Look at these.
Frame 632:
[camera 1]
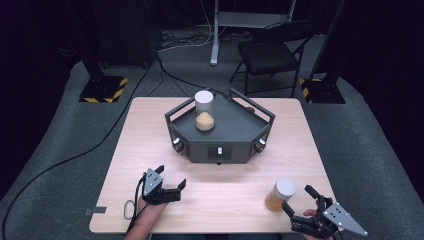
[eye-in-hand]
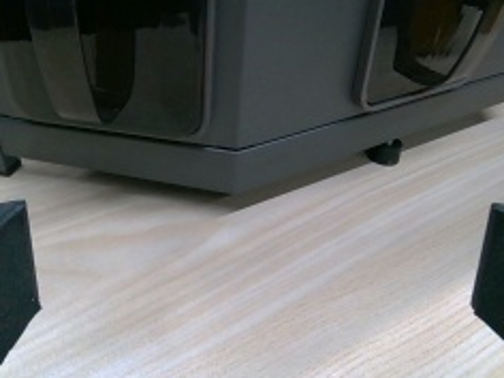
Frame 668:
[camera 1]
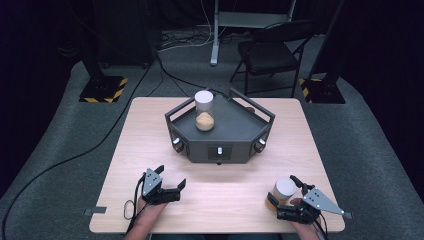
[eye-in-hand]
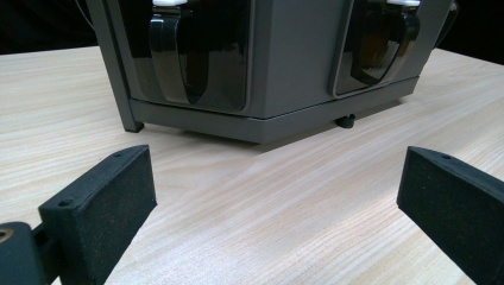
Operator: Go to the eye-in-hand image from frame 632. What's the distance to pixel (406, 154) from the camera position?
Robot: 32.1 cm
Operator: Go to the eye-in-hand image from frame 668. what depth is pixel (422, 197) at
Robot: 8.9 cm
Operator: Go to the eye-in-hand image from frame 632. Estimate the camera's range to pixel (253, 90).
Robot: 21.0 cm
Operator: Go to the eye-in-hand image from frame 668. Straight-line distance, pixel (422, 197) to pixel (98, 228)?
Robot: 10.0 cm
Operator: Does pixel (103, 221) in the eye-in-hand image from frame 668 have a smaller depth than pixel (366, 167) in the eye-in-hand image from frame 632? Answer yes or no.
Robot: Yes
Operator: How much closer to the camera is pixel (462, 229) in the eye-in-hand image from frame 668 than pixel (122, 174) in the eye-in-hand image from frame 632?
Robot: 16.6 cm
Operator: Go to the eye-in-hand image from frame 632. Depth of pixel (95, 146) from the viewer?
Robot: 23.8 cm
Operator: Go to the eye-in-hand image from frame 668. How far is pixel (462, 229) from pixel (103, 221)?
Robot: 10.3 cm
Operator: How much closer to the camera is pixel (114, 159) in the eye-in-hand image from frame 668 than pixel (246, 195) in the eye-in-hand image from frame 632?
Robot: 18.5 cm
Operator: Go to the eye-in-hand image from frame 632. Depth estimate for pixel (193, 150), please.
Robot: 22.7 cm
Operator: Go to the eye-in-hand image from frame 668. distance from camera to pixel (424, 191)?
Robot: 8.9 cm
